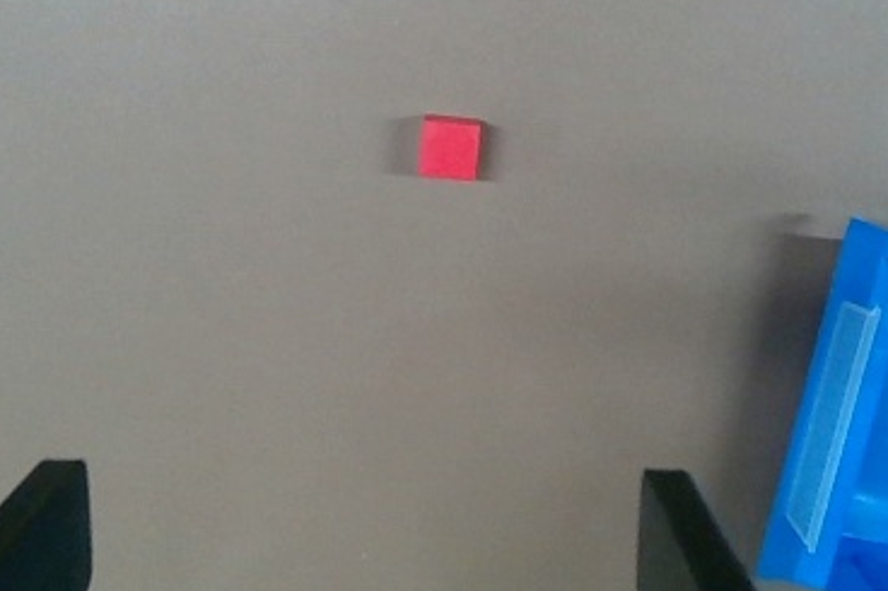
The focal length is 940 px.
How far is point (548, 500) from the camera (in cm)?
62.9
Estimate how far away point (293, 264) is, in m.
0.61
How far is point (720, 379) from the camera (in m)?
0.61
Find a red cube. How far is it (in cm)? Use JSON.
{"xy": [452, 138], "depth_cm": 56.7}
